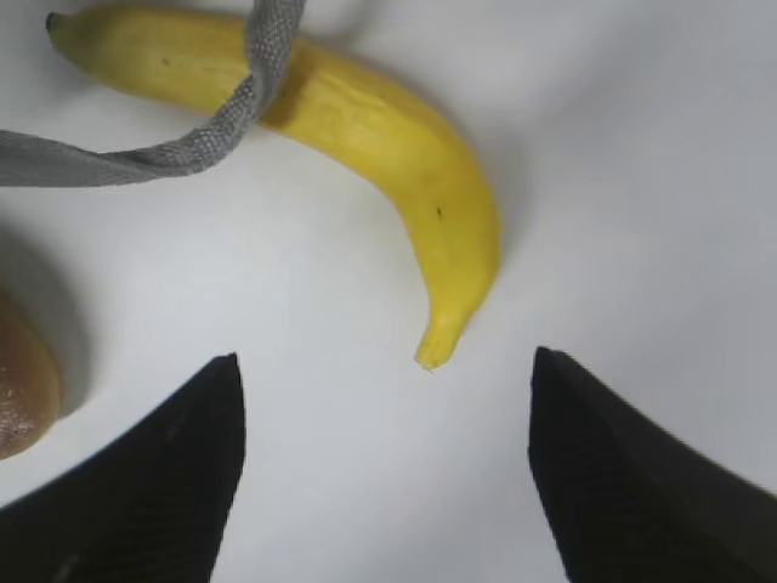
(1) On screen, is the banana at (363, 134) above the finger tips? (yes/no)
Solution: yes
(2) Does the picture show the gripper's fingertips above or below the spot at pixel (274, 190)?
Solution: below
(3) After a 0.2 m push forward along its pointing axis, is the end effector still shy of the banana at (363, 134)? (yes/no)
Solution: no
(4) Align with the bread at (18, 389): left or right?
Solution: left
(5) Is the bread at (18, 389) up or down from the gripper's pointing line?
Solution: down
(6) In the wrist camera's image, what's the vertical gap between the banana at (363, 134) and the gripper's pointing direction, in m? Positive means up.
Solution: 0.028
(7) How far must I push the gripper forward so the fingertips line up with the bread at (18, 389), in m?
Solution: 0.093
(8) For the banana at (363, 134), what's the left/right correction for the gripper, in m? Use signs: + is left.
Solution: 0.006
